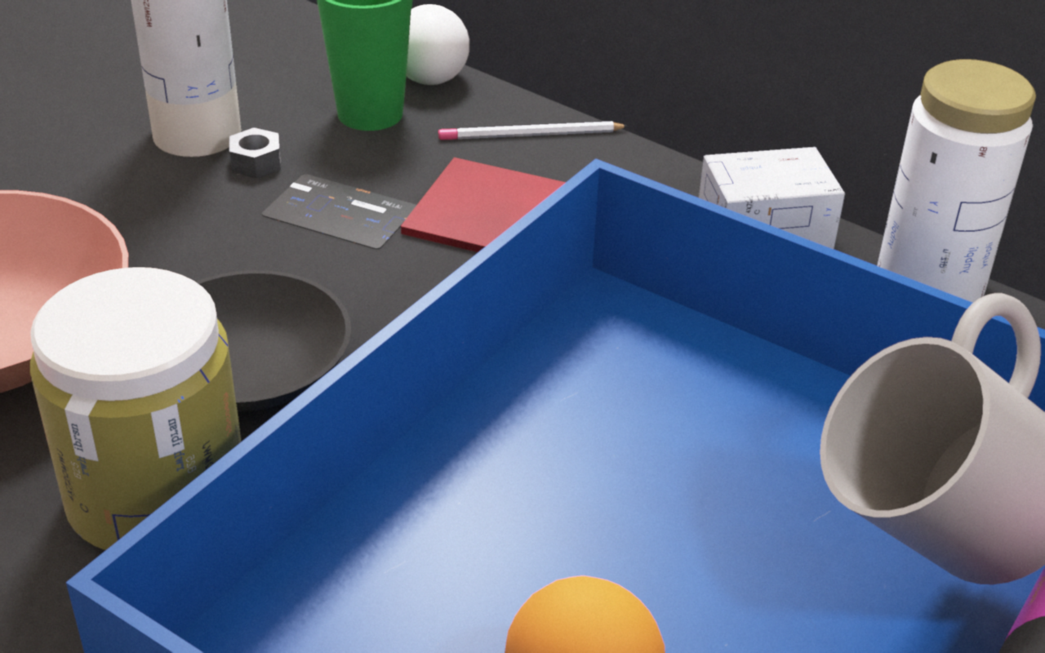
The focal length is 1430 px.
Query: Tell me the distance between the camera and the ball at pixel 436,45. In cm, please. Roughly is fine.
Result: Depth: 101 centimeters.
Query: What's the additional depth of the nut at pixel 255,153 compared with the jar at pixel 958,175? In cm, please. Roughly is fine.
Result: It's 15 centimeters farther away.
Query: Camera-to-box at pixel 777,190 range? In cm, please. Roughly is fine.
Result: Depth: 86 centimeters.
Query: camera to the spot at 255,9 distance pls
In cm, please. Roughly is fine.
Result: That's 114 centimeters.
Query: Depth to the spot at 68,89, please. In cm, please. Roughly is fine.
Result: That's 103 centimeters.
Query: What's the distance to the spot at 662,478 from the camera position? In cm, please. Roughly is fine.
Result: Roughly 74 centimeters from the viewpoint.
Query: How far does the camera sit from the spot at 352,442? In cm, please. Roughly is fine.
Result: The depth is 71 centimeters.
